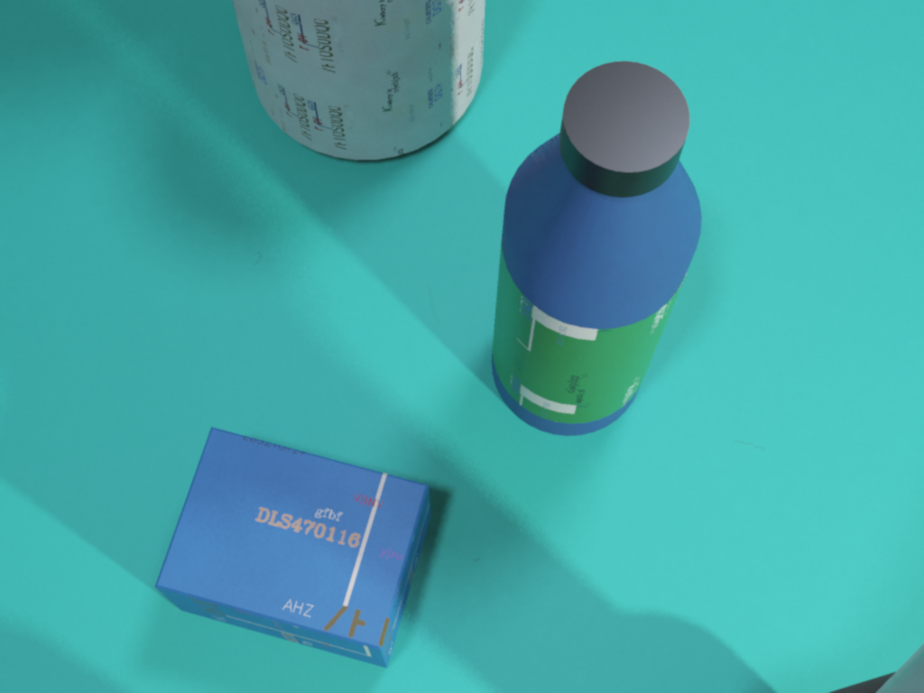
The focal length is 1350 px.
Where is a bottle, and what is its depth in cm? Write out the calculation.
Pixel: (594, 251)
Edges: (502, 239), (692, 257)
Size in pixels = √((692 - 502)² + (257 - 239)²) = 191 px
Real size ≈ 5.1 cm
Depth = focal length · real size / size in pixels = 1350 · 5.1 / 191 = 36.0 cm
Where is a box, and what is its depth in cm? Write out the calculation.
Pixel: (297, 547)
Edges: (269, 634), (319, 456)
Size in pixels = √((319 - 269)² + (634 - 456)²) = 185 px
Real size ≈ 6.0 cm
Depth = focal length · real size / size in pixels = 1350 · 6.0 / 185 = 43.8 cm
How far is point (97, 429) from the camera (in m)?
0.471
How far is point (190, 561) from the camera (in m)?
0.410
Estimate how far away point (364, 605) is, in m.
0.406
